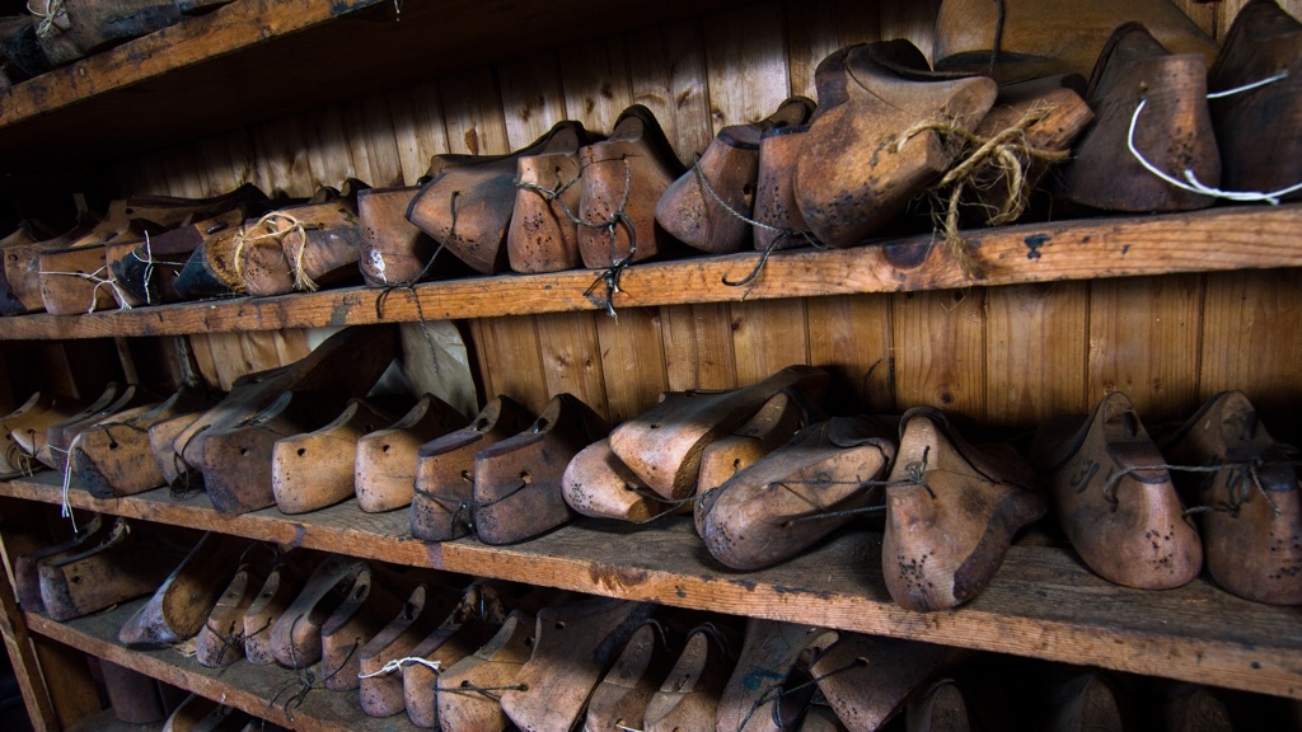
Could you check which is nearer to the camera, the wooden shoe last at (699,426) or the white string at (98,285)? Closer: the wooden shoe last
Between the knotted twine at (975,173) and point (111,351), what's closest to the camera? I'd say the knotted twine at (975,173).
What's the distance from my viewpoint to point (6,475)? Roughly 1522 millimetres from the viewpoint.
How far away does point (1003,36) sit from the point where this was shot? It's roughly 764 millimetres from the lens.
